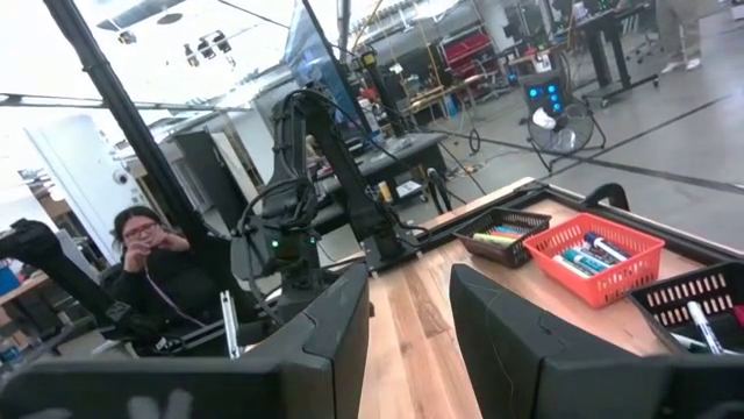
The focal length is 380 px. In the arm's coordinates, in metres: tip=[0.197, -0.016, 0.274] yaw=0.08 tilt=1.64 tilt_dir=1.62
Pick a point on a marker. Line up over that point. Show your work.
Marker: pixel (693, 306)
Where the gripper would land: below the image
Error right in the image ≈ 0.243 m
Error up in the image ≈ 0.240 m
Image right, in the arm's axes = (cos(yaw), sin(yaw)) = (cos(0.08), sin(0.08)) = (0.997, 0.080)
Image up, in the arm's axes = (-sin(yaw), cos(yaw)) = (-0.080, 0.997)
Move = error right × image right + error up × image up = 0.243 × (0.997, 0.080) + 0.240 × (-0.080, 0.997) = (0.223, 0.259) m
Goal = tip + move = (0.197, -0.016) + (0.223, 0.259) = (0.420, 0.243) m
Length of the move = √(0.223² + 0.259²) = 0.342 m
Already lined up (within 0.02 m)? 0.342 ≥ 0.02, so no
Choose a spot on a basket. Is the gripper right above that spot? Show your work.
Basket: pixel (602, 289)
Where the gripper would land: below the image
Error right in the image ≈ 0.190 m
Error up in the image ≈ 0.310 m
Image right, in the arm's axes = (cos(yaw), sin(yaw)) = (cos(0.08), sin(0.08)) = (0.997, 0.080)
Image up, in the arm's axes = (-sin(yaw), cos(yaw)) = (-0.080, 0.997)
Move = error right × image right + error up × image up = 0.190 × (0.997, 0.080) + 0.310 × (-0.080, 0.997) = (0.165, 0.324) m
Goal = tip + move = (0.197, -0.016) + (0.165, 0.324) = (0.362, 0.308) m
Length of the move = √(0.165² + 0.324²) = 0.364 m
Lined up (within 0.02 m)? 0.364 ≥ 0.02, so no
